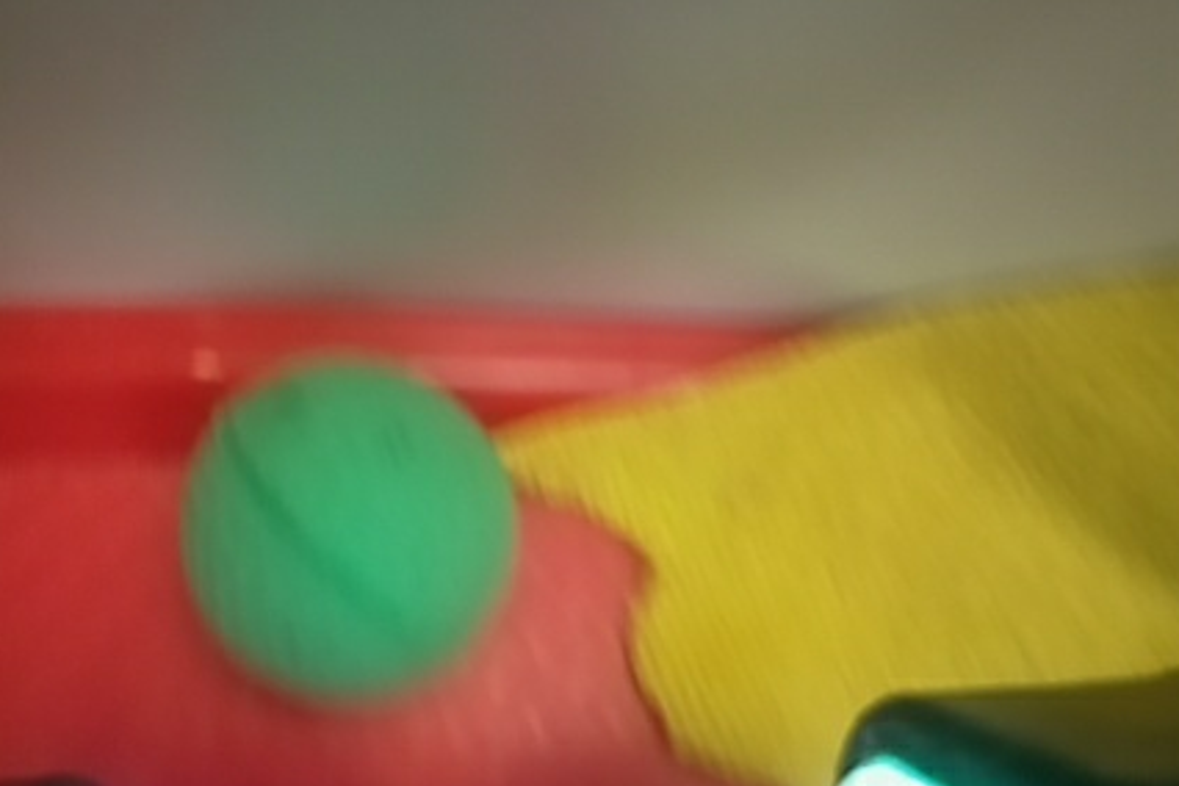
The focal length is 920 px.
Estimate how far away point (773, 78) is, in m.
0.088
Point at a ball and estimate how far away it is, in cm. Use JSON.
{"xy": [350, 532], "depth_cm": 9.7}
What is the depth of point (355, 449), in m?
0.098
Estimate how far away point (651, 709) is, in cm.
13.0
